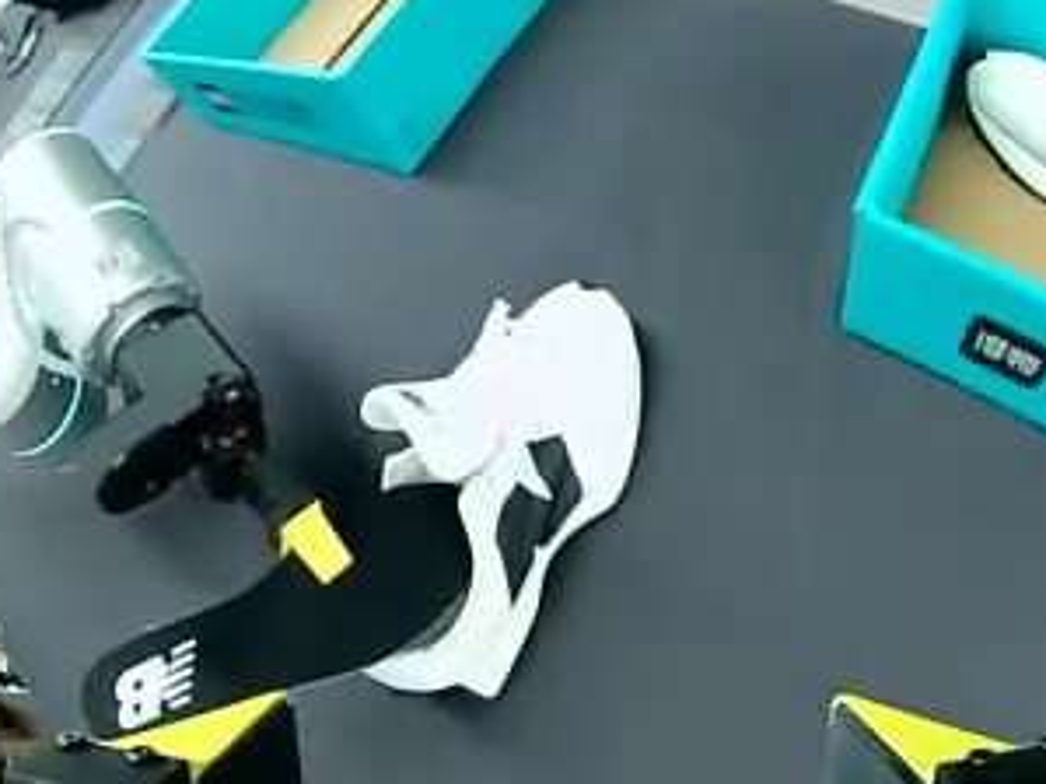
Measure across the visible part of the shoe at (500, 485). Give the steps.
Real size: about 25.2 cm
Opposite edges: (500, 302), (500, 691)
Size in pixels = 691 - 302 = 389 px
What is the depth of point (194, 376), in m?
0.372
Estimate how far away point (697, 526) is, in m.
0.470
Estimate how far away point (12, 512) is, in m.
0.689
